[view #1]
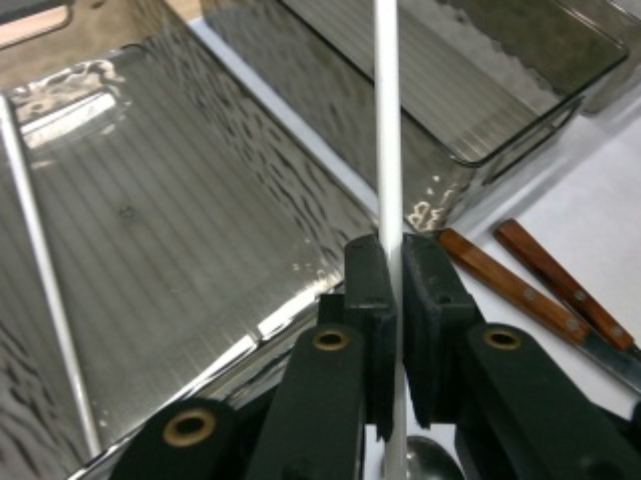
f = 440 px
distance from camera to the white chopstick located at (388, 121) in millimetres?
93

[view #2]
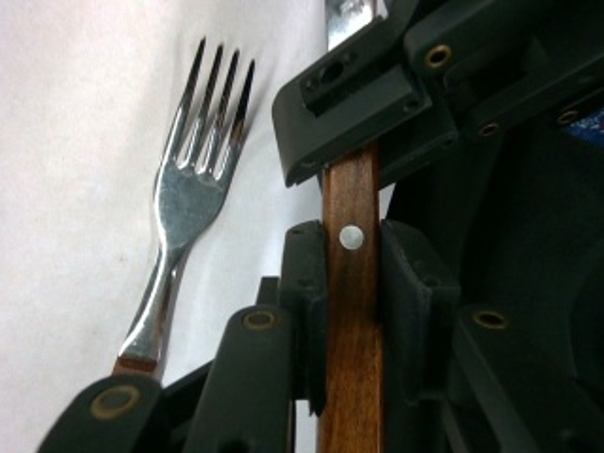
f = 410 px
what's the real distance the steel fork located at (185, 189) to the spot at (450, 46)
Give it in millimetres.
96

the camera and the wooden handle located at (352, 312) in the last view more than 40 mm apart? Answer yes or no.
Yes

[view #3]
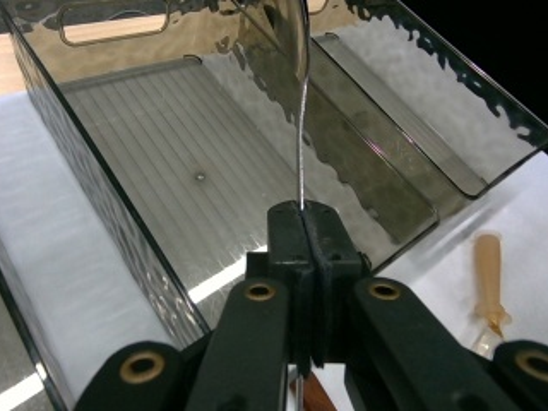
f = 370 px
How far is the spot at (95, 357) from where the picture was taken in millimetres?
196

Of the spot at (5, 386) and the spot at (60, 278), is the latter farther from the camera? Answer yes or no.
Yes

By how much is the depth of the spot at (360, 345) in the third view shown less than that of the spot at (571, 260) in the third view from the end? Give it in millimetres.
190

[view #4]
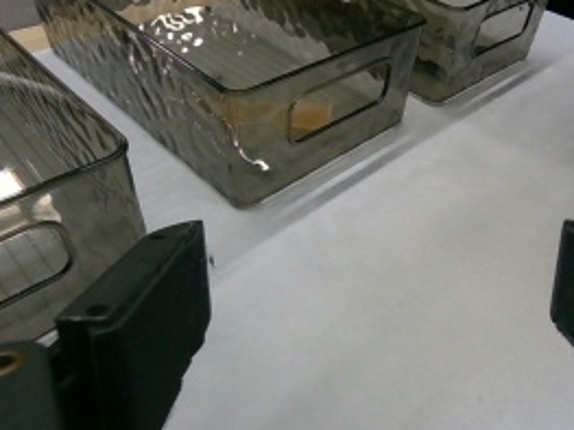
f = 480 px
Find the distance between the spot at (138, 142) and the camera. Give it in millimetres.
321

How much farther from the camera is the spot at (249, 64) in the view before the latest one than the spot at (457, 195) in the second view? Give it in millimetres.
106

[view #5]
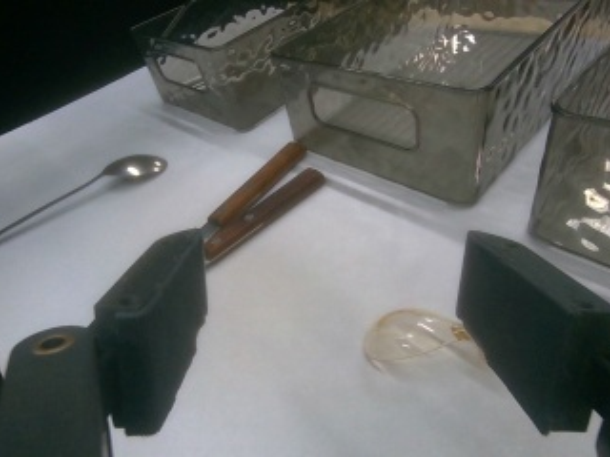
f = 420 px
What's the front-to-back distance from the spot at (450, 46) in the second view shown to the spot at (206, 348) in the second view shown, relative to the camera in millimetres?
65

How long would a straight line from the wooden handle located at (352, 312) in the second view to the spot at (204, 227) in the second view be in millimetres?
79

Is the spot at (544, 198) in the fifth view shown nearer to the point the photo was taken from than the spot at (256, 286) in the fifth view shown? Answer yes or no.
Yes

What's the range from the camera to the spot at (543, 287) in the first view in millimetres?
252

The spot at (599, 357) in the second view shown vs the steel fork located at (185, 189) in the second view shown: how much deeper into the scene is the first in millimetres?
57

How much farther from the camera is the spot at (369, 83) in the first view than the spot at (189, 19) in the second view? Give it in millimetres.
76

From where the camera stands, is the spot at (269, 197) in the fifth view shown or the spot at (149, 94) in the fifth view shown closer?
spot at (269, 197) in the fifth view shown

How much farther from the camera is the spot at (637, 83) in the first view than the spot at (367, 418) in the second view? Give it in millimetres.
249

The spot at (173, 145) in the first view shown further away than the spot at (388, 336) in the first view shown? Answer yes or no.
Yes

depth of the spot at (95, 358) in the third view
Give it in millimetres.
195

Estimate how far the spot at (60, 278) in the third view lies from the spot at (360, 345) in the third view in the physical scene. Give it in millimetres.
199

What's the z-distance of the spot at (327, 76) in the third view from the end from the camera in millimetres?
285

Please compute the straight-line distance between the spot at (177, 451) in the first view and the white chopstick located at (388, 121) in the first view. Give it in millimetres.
72

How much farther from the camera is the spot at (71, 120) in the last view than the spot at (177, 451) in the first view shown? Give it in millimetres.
399

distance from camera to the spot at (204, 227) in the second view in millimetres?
146

